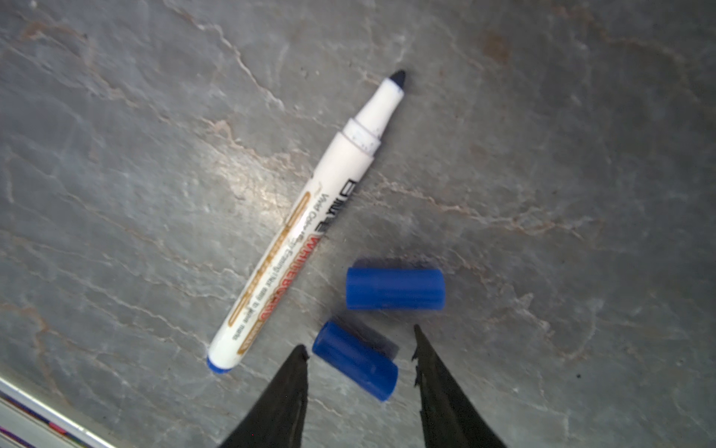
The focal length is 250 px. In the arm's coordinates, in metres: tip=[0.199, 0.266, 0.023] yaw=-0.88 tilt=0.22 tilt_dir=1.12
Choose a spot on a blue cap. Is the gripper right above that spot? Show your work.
Blue cap: at (339, 349)
Where the gripper would land: (360, 352)
Gap right in the image ≈ -0.008 m
Gap up in the image ≈ 0.001 m
Image right, in the arm's axes = (cos(yaw), sin(yaw)) = (cos(-0.88), sin(-0.88)) = (0.637, -0.771)
Image up, in the arm's axes = (-sin(yaw), cos(yaw)) = (0.771, 0.637)
Move = gap right × image right + gap up × image up = -0.008 × (0.637, -0.771) + 0.001 × (0.771, 0.637) = (-0.004, 0.007) m
New position = tip + move = (0.199, 0.266) + (-0.004, 0.007) = (0.195, 0.273) m
Length of the move = √((-0.004)² + 0.007²) = 0.008 m
Lined up (within 0.02 m)? 0.008 < 0.02, so yes
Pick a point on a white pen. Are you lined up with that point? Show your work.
White pen: at (344, 164)
Where the gripper would land: (360, 352)
Gap right in the image ≈ -0.004 m
Gap up in the image ≈ 0.067 m
Image right, in the arm's axes = (cos(yaw), sin(yaw)) = (cos(-0.88), sin(-0.88)) = (0.637, -0.771)
Image up, in the arm's axes = (-sin(yaw), cos(yaw)) = (0.771, 0.637)
Move = gap right × image right + gap up × image up = -0.004 × (0.637, -0.771) + 0.067 × (0.771, 0.637) = (0.049, 0.046) m
New position = tip + move = (0.199, 0.266) + (0.049, 0.046) = (0.248, 0.312) m
Length of the move = √(0.049² + 0.046²) = 0.067 m
Lined up (within 0.02 m)? 0.067 ≥ 0.02, so no
